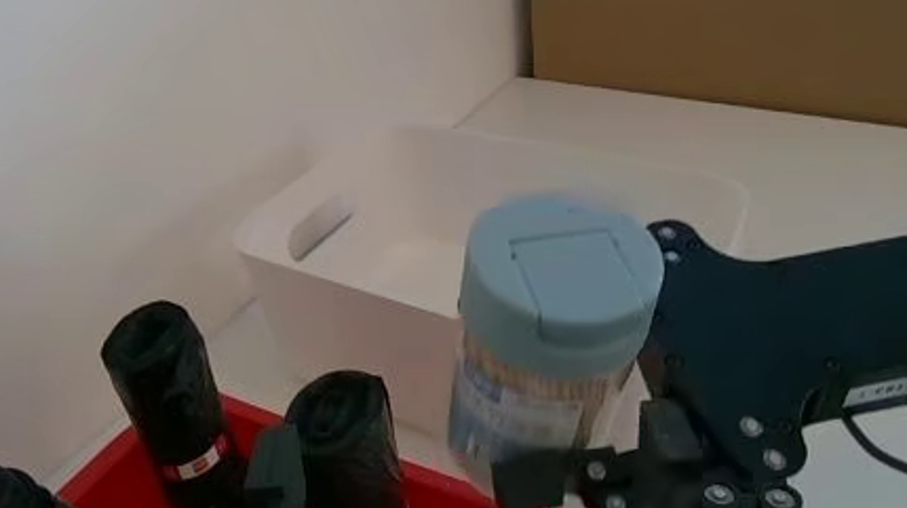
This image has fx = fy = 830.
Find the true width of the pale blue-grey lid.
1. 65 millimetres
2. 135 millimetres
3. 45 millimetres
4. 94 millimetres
3
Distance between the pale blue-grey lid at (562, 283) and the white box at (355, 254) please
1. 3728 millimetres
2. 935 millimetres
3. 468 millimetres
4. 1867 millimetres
3
